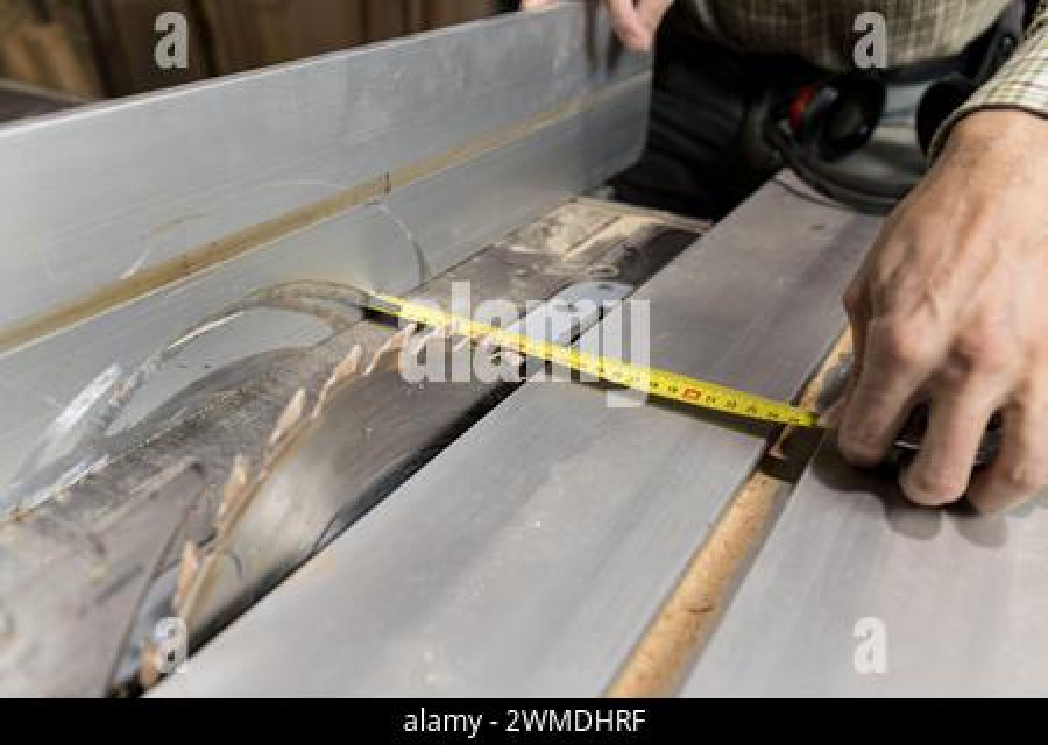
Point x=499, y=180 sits 23.5 in from the camera.
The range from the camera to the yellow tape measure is 17.8 in.
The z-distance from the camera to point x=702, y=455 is 16.1 in.
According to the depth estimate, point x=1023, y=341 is 14.1 in from the camera.
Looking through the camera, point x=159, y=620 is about 13.5 in away.
